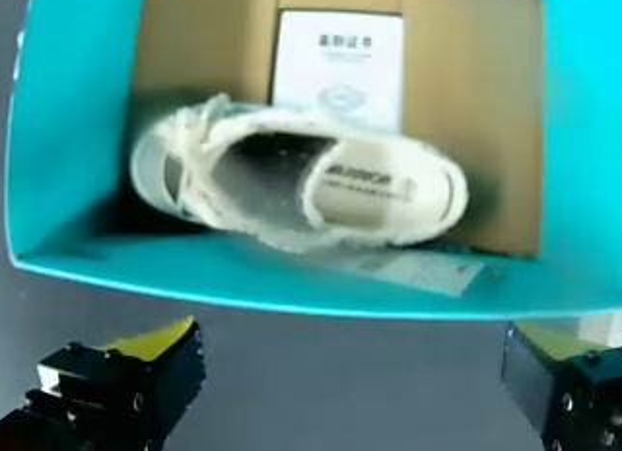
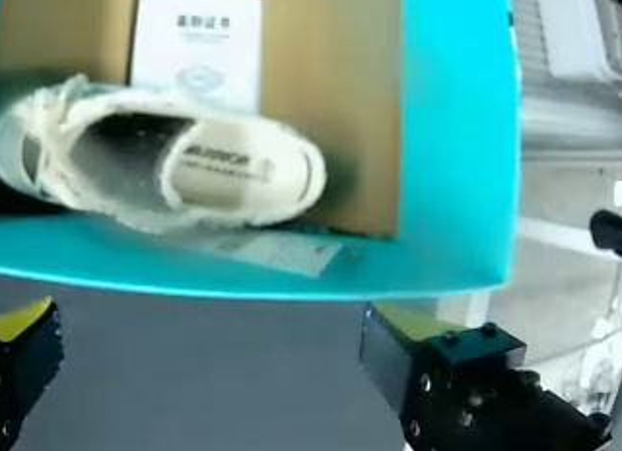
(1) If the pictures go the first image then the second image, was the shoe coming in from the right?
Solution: Yes.
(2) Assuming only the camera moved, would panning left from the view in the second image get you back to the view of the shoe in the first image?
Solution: Yes.
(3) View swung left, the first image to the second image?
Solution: No.
